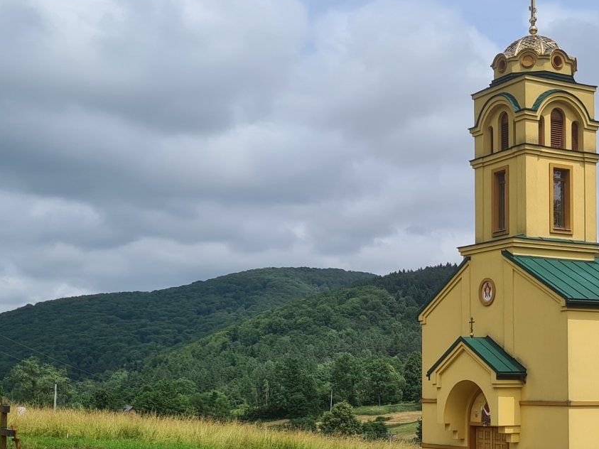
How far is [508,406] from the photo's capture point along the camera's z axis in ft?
86.7

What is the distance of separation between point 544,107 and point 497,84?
1722 mm

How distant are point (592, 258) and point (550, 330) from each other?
4086 mm

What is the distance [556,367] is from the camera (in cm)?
2531

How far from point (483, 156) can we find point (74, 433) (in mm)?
15934

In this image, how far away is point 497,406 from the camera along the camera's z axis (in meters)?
26.4

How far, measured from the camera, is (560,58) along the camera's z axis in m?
29.7

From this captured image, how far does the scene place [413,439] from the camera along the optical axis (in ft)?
179

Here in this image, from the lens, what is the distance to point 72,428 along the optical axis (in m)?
34.5

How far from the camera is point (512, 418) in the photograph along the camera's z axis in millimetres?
26451

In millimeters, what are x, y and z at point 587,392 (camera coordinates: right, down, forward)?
(7310, 4264, 25065)

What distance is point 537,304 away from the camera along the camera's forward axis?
26.3 metres

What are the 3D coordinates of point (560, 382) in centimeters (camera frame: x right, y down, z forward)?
(663, 400, 2512)

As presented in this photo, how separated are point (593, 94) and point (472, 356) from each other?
8676 millimetres

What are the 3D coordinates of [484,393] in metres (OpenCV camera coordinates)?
(5.00, 4.56, 27.01)

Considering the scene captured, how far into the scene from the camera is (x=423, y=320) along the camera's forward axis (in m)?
31.8
